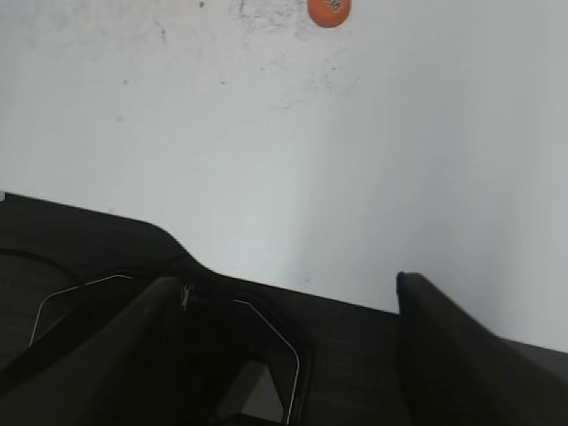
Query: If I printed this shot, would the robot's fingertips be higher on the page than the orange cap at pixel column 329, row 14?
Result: No.
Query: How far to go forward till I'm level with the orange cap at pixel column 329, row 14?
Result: 241 mm forward.
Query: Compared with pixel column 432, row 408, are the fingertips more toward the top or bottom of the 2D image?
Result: The fingertips are nearer the top of the 2D image than pixel column 432, row 408.
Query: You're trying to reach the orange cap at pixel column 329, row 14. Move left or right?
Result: For the orange cap at pixel column 329, row 14, it's right.
